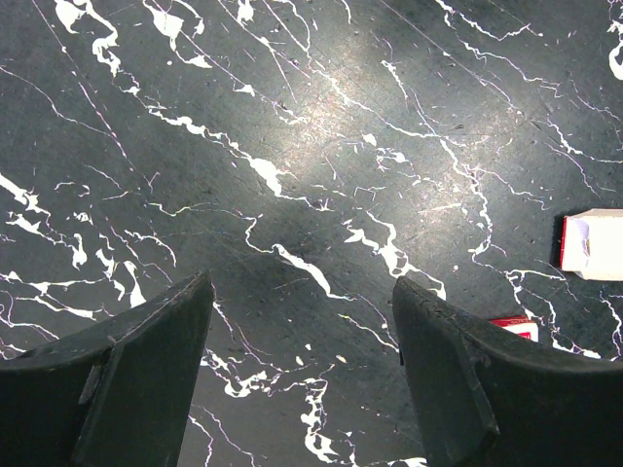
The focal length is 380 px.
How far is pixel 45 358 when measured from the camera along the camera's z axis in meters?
0.067

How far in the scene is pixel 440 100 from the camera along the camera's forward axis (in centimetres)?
23.9

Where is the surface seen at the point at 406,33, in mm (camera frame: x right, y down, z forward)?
(63, -125, 234)

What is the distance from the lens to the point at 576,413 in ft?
0.166

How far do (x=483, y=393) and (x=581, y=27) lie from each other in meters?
0.264

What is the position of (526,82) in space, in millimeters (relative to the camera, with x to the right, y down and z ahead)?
(139, -97, 237)

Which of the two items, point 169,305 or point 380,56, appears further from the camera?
point 380,56

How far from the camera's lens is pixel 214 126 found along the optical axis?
241 mm

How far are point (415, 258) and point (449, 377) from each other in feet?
0.554

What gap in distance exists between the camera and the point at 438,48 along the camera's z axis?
23.5 centimetres

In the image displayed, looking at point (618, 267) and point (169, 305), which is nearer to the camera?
point (169, 305)

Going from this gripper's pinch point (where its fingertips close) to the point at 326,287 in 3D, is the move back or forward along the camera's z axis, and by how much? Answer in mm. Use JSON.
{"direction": "forward", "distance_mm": 105}

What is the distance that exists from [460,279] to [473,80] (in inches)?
5.03

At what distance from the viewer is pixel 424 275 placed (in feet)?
0.831

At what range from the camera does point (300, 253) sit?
252mm

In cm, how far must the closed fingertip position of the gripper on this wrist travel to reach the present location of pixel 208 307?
3.7

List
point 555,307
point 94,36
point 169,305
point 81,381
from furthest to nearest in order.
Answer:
point 555,307 → point 94,36 → point 169,305 → point 81,381

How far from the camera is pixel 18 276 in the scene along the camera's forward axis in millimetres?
254

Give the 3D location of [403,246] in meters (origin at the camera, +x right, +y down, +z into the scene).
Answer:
(0.065, 0.007, 0.251)

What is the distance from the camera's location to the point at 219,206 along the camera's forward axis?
0.248 metres

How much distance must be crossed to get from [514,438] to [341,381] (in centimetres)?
21.1

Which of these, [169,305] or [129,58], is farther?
[129,58]

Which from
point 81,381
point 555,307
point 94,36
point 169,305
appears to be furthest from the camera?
point 555,307

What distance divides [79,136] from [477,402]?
263 millimetres

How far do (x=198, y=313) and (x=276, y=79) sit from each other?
0.165 metres

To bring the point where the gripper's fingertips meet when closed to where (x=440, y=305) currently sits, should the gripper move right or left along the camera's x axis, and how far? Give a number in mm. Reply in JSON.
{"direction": "right", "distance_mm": 40}

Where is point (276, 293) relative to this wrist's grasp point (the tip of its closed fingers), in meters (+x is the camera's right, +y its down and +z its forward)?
(-0.016, 0.019, 0.106)
